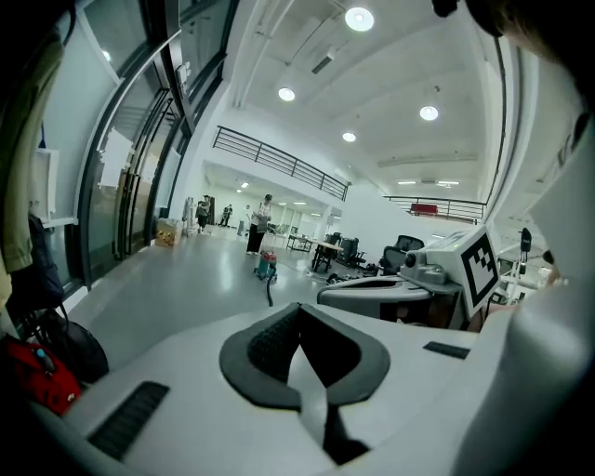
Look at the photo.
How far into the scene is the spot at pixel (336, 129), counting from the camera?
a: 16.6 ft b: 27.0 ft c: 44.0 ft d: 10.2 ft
a: 16.6 ft
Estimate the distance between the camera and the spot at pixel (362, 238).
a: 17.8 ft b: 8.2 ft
a: 17.8 ft
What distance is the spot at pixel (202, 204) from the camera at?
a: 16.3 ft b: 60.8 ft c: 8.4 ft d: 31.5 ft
a: 16.3 ft
